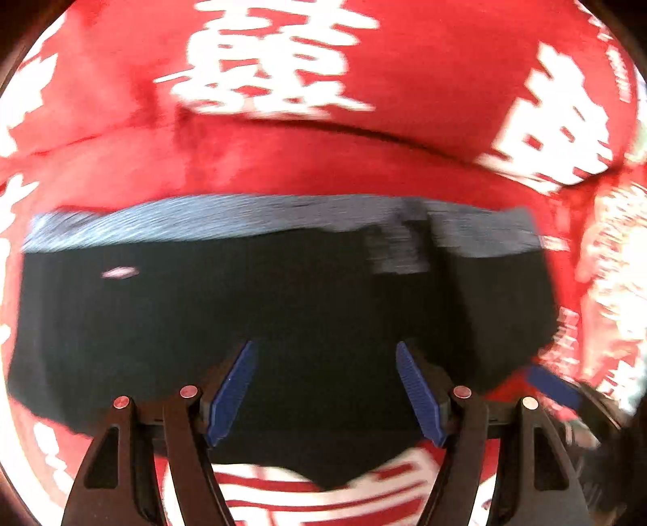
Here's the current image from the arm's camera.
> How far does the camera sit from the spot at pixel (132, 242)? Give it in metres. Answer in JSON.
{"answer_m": 0.146}
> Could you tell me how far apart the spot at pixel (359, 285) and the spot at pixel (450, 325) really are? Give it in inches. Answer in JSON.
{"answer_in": 3.2}
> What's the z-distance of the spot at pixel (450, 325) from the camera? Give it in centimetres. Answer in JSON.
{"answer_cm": 17.5}
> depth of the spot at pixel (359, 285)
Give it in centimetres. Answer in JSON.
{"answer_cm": 17.4}
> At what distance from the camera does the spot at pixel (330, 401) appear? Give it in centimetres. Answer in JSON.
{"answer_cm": 14.7}
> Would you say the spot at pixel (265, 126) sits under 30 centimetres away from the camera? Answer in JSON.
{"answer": true}
